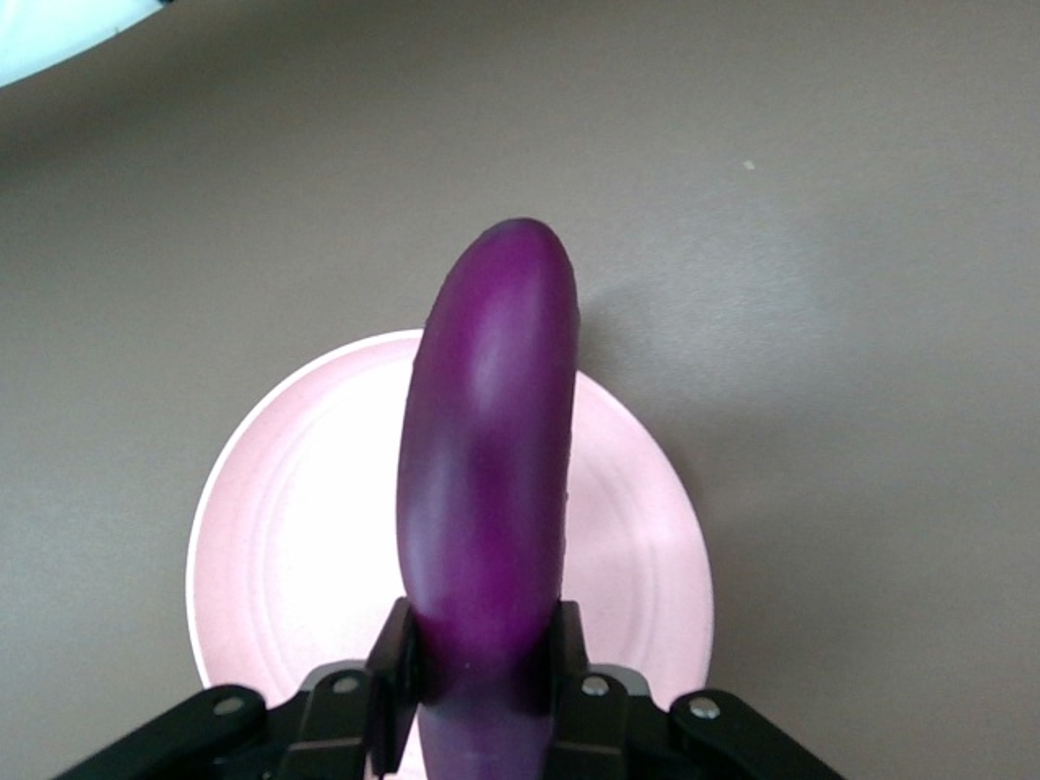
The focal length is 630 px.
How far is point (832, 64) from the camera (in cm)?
23.4
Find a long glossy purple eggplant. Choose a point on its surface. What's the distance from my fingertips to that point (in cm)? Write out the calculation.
Where the fingertips would meet: at (485, 635), depth ≈ 16.4 cm
Long glossy purple eggplant: at (485, 439), depth ≈ 12.3 cm
Forward = object depth - fingertip depth = 12.3 - 16.4 = -4.1 cm
Right of the fingertips ≈ 0.3 cm
Down from the fingertips ≈ -5.4 cm
Total distance = sqrt(forward^2 + right^2 + down^2) = sqrt((-4.1)^2 + 0.3^2 + (-5.4)^2) = 6.8 cm
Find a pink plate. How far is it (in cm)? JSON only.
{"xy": [294, 577], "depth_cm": 25.3}
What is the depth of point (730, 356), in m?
0.24
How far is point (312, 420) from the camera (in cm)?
24.5
